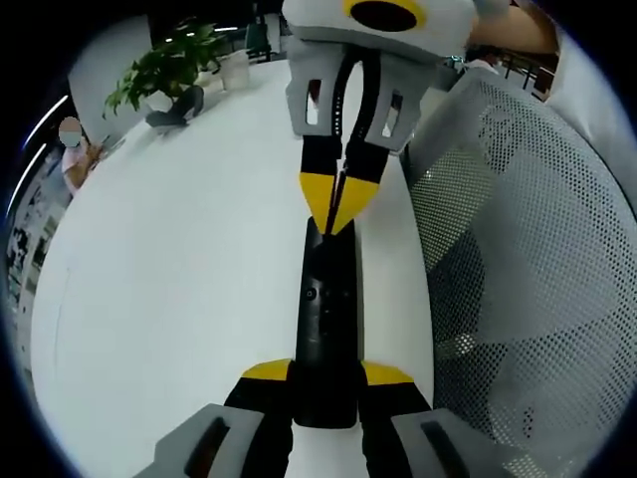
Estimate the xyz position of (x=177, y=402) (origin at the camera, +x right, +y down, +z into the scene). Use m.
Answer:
(-0.123, 0.119, 0.104)

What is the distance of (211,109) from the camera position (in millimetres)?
381

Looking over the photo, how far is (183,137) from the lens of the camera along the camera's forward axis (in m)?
0.307

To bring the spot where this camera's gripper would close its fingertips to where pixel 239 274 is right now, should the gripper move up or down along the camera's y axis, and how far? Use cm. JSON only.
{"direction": "up", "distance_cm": 3.5}

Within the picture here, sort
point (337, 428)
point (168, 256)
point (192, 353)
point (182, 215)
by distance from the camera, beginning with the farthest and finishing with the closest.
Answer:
1. point (182, 215)
2. point (168, 256)
3. point (192, 353)
4. point (337, 428)

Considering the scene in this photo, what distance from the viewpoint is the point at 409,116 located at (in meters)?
0.097

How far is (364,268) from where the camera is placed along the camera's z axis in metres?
0.163

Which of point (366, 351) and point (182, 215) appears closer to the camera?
point (366, 351)

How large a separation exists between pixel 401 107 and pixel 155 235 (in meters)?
0.270

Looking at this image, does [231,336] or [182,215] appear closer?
[231,336]

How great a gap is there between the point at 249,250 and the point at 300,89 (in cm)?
13.3

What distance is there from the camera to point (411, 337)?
13.6 cm

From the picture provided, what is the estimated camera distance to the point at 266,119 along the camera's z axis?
0.991 feet

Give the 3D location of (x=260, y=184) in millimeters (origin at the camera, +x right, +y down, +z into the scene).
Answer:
(-76, -78, 213)

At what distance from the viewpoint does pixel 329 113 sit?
0.319 ft

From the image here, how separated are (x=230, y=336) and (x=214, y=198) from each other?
153 mm

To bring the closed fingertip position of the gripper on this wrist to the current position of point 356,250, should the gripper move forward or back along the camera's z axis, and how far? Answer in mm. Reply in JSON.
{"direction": "forward", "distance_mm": 47}

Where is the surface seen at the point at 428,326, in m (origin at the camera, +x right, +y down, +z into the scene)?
(0.074, 0.053, 0.139)

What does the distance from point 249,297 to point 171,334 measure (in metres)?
0.083

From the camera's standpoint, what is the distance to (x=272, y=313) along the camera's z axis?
14.7 cm

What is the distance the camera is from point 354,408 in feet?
0.325

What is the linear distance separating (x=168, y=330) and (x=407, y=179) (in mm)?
295

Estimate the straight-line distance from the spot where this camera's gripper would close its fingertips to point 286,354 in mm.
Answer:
34

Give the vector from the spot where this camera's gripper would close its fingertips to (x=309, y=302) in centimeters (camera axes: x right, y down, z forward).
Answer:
(-1.0, -2.1, 0.7)

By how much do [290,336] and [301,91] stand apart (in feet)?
0.510

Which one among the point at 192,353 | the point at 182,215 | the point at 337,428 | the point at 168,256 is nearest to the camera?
the point at 337,428

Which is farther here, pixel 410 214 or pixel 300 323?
pixel 410 214
